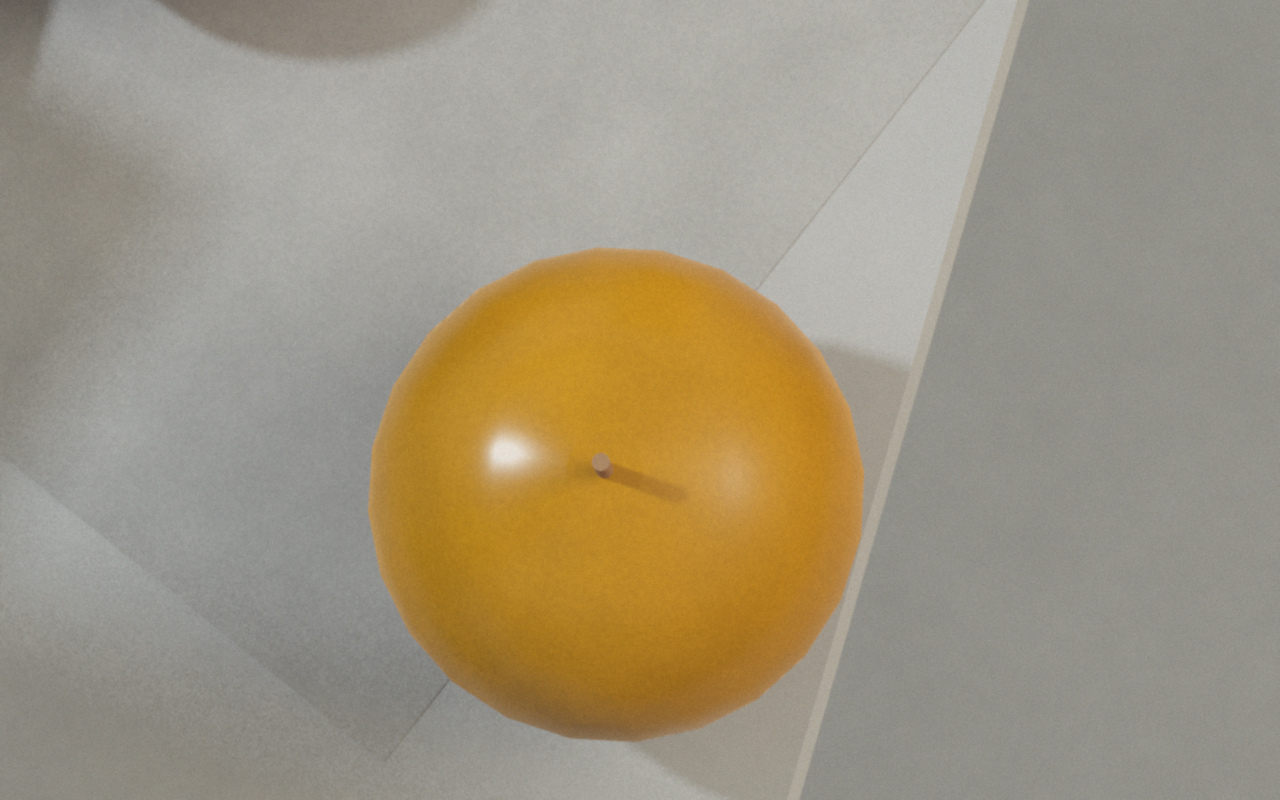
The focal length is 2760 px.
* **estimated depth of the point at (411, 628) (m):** 0.42
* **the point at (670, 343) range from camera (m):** 0.40
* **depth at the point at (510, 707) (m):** 0.41
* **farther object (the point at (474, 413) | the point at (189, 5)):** point at (189, 5)
